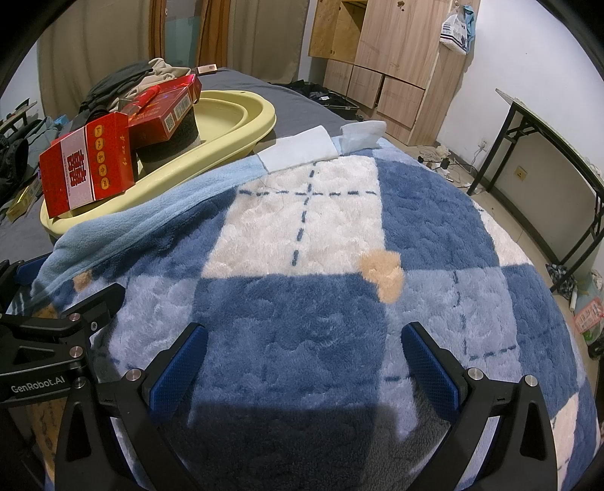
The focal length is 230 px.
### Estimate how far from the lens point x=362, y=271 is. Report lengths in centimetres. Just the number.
12.4

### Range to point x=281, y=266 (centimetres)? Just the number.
12.6

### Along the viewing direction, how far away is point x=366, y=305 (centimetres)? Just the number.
11.2

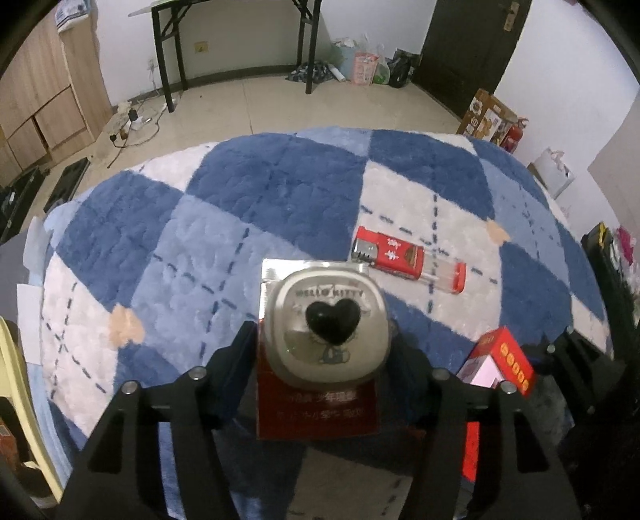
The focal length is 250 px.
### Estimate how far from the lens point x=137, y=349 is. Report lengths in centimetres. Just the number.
11.2

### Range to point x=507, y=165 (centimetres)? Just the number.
22.3

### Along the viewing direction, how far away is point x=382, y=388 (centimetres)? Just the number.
12.2

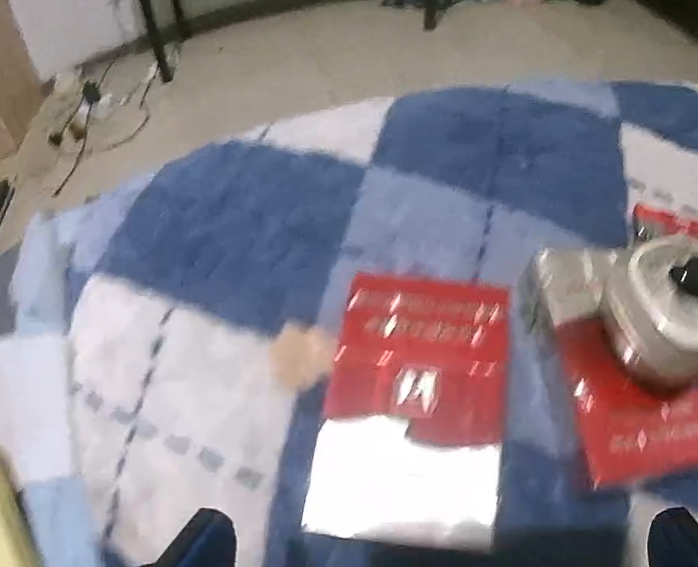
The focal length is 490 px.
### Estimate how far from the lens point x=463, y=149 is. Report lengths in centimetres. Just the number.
23.8

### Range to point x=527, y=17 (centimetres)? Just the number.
150.1

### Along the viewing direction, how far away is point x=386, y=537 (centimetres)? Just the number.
12.4

